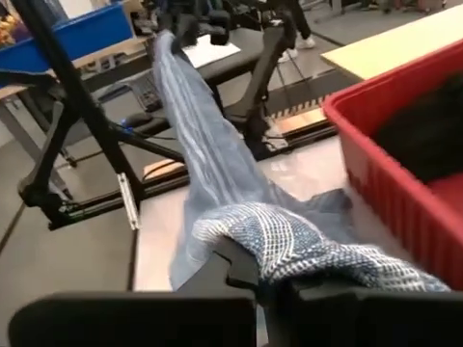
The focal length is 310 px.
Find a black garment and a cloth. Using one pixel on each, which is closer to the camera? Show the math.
Black garment: pixel (445, 135), depth ≈ 58.9 cm
Cloth: pixel (294, 232), depth ≈ 8.7 cm
Comparison: 8.7 < 58.9
Answer: cloth
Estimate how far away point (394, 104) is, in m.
0.64
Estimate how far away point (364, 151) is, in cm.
51.1
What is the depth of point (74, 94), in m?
0.71
